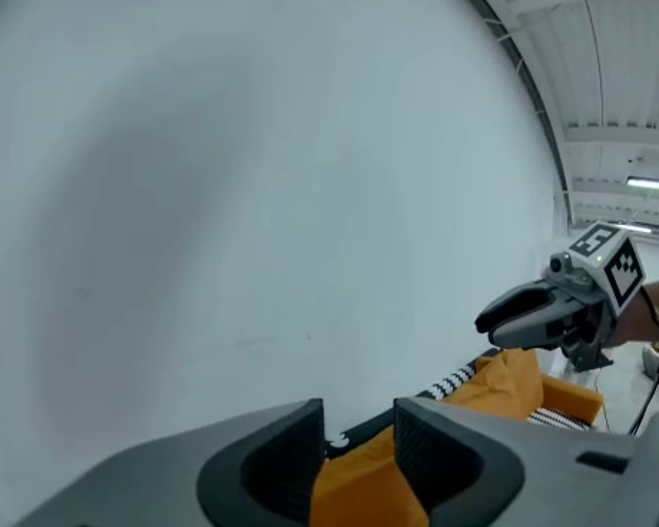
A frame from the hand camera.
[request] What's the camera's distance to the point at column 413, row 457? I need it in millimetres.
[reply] 62 millimetres
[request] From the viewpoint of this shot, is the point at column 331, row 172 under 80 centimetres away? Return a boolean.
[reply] true
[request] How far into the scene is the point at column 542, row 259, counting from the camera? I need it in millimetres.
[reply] 1236 millimetres
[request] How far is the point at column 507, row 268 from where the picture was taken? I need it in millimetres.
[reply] 929 millimetres
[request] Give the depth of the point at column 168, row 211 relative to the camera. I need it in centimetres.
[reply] 27.8 centimetres
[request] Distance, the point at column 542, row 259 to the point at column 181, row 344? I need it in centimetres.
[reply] 210.4 centimetres
